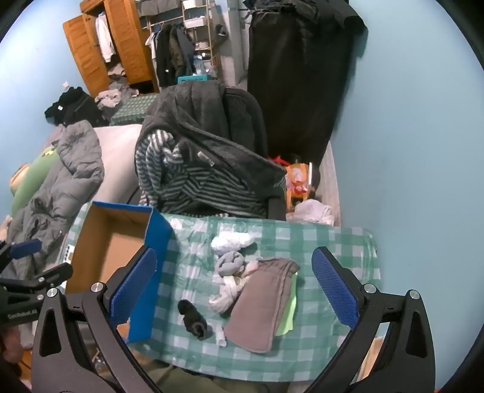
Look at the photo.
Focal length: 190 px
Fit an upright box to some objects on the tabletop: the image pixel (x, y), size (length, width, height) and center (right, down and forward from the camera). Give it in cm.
- brown folded cloth: [256, 317], [19.9, 9.7, 6.9], [3.9, 21.9, 32.6] cm
- gray rolled sock: [230, 263], [6.9, 4.7, 4.4], [-2.5, 15.1, 38.9] cm

